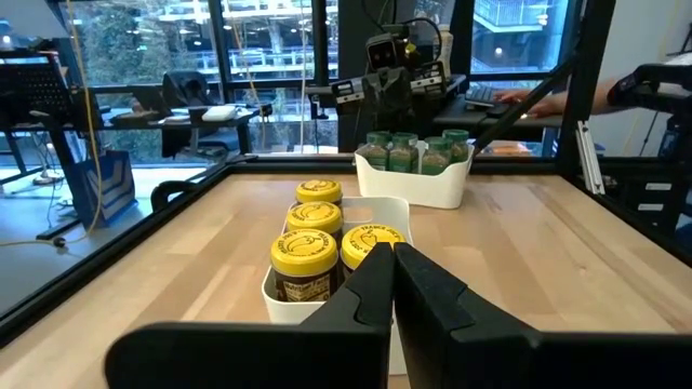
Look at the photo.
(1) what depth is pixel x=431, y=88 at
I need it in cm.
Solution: 55.6
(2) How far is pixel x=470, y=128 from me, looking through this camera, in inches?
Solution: 38.3
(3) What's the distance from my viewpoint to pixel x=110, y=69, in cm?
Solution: 327.7
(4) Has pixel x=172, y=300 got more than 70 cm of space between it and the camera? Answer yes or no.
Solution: No
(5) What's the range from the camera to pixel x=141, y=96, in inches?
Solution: 88.6
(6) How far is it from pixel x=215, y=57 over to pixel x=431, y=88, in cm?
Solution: 335.1
